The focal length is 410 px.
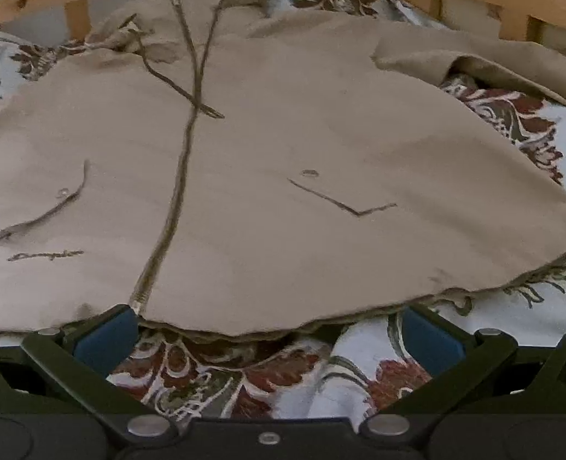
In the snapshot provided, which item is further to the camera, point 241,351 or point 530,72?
point 530,72

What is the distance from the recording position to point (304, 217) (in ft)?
1.033

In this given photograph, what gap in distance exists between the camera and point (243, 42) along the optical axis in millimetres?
536

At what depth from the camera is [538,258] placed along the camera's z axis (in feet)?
0.733

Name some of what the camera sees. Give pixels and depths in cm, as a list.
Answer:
- hem [264,324]: 22.4 cm

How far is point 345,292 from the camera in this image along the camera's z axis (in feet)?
0.778

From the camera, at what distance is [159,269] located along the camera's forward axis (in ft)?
0.841

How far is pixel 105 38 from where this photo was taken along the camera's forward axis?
559mm

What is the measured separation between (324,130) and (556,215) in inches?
10.13

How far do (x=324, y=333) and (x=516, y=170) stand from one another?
185 millimetres

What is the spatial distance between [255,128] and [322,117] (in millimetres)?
76

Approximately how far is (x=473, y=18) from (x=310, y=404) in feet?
1.800

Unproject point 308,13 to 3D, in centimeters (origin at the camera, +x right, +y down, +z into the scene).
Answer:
(3.9, -31.7, 53.9)

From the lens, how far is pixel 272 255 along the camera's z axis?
28.2cm

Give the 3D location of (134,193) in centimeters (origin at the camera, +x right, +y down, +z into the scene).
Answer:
(-13.9, -3.3, 36.6)

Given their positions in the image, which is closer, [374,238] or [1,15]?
[374,238]

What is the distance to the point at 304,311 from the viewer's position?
0.751 ft

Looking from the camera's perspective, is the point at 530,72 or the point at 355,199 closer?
the point at 355,199
